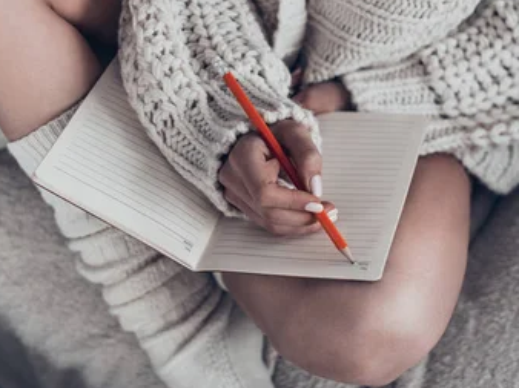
Input: For this image, determine the depth of the lined notebook page seen at (357, 198).
Output: The camera is 1147mm from the lined notebook page seen at (357, 198).
Input: For this image, determine the depth of the white knee-high sock seen at (188, 345).
Output: The camera is 1248mm from the white knee-high sock seen at (188, 345).
Input: For this image, determine the depth of the knitted sleeve seen at (189, 46).
Output: The camera is 1171mm from the knitted sleeve seen at (189, 46).
Input: For this image, determine the depth of the open notebook.
Output: The camera is 1157mm from the open notebook.
Input: For this image, determine the depth of the orange pencil.
Output: The camera is 1088mm from the orange pencil.
